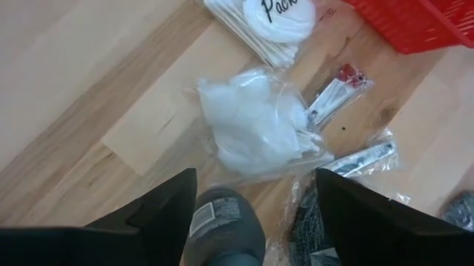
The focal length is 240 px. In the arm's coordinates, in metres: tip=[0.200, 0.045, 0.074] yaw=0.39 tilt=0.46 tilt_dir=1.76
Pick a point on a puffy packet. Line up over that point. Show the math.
Puffy packet: at (255, 126)
Where the gripper would land: (243, 170)
Offset right in the image ~ 0.006 m
Offset up in the image ~ 0.031 m
Image right, in the arm's axes = (cos(yaw), sin(yaw)) = (cos(0.39), sin(0.39)) = (0.925, 0.380)
Image up, in the arm's axes = (-sin(yaw), cos(yaw)) = (-0.380, 0.925)
Move = offset right * image right + offset up * image up = 0.006 * (0.925, 0.380) + 0.031 * (-0.380, 0.925) = (-0.006, 0.031) m
Target = tip + move = (0.200, 0.045) + (-0.006, 0.031) = (0.194, 0.076) m
Length of the move = sqrt((-0.006)**2 + 0.031**2) = 0.032 m
Lined up before the move (within 0.02 m)? 0.032 >= 0.02, so no
